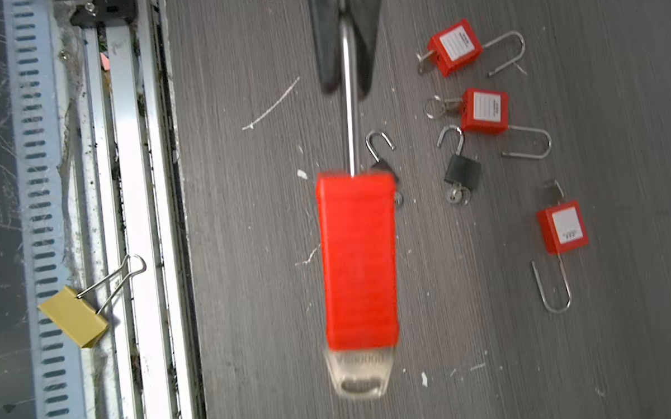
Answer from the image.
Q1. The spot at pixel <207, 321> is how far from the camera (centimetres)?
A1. Estimated at 37.0 cm.

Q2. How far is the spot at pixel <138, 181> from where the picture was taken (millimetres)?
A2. I'd estimate 390 mm.

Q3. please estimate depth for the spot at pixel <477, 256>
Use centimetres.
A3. Depth: 38.3 cm.

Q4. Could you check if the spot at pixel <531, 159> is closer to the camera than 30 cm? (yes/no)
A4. No.

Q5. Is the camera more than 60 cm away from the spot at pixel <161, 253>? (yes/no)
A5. No.

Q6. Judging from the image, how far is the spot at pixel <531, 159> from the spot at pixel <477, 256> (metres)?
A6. That's roughly 0.122 m.

